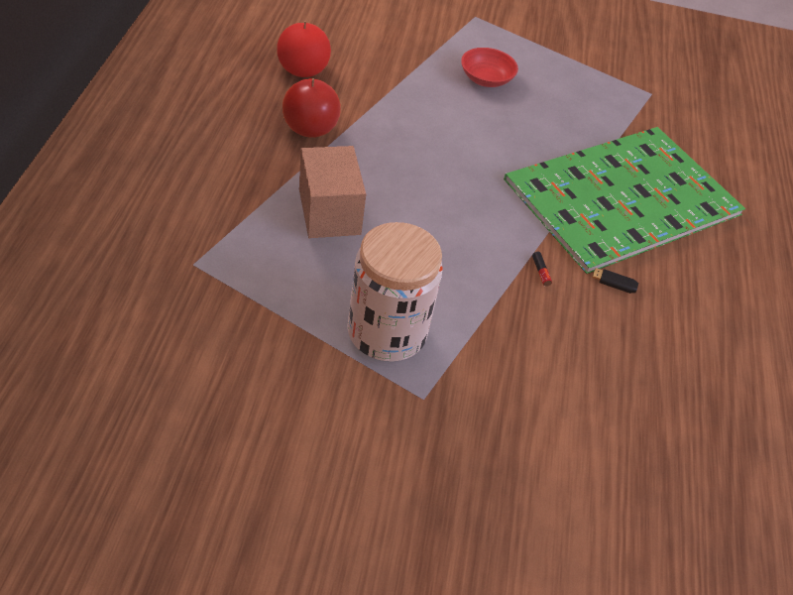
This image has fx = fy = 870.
lens-to-battery near (541, 269) distance (mm): 971
distance between the book near (623, 197) and the bowl near (489, 66) (mm): 294
proximity winner pixel (548, 0) vs the box near (331, 191): box near (331, 191)
depth of the bowl near (489, 66) (mm): 1220
the book near (623, 197) or pixel (449, 2) farther away: pixel (449, 2)
lens-to-pixel (139, 3) distance (mm): 1344
lens-to-pixel (637, 249) distance (mm): 1008
